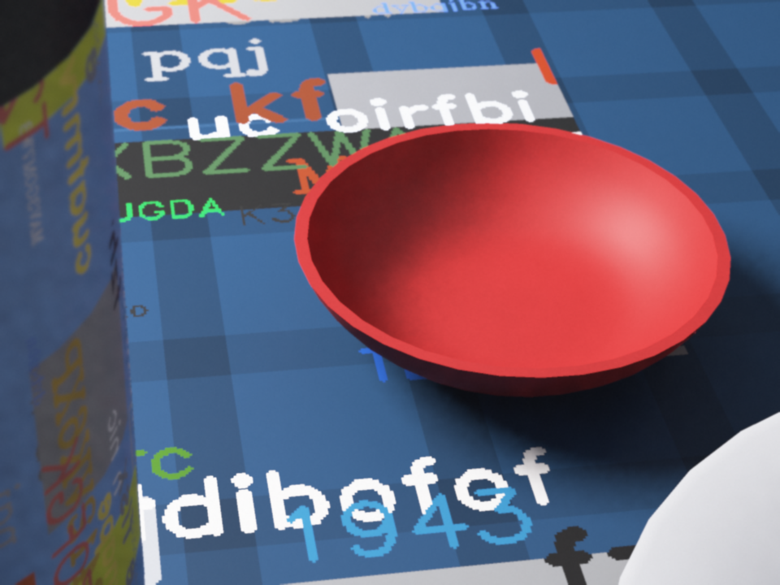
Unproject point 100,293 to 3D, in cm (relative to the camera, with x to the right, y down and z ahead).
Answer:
(-3.8, 0.0, 22.3)

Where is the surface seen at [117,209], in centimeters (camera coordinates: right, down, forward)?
(-3.7, -1.1, 22.8)

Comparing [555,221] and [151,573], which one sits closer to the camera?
[151,573]

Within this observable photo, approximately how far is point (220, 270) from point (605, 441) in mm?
108

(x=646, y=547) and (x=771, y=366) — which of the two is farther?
(x=771, y=366)

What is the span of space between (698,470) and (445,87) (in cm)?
18.6

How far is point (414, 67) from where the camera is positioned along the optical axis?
50.9 cm

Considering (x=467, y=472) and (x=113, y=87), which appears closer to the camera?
(x=467, y=472)

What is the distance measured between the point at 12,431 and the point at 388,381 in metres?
0.187

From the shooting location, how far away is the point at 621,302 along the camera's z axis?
1.354 ft

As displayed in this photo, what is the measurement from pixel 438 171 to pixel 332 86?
0.246 ft

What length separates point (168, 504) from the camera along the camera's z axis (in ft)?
1.176

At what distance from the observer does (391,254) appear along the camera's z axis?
0.423 metres

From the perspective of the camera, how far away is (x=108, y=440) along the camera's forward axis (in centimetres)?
23.7

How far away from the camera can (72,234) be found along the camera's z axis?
210mm

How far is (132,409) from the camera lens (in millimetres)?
252

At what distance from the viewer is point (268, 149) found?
47.0 centimetres
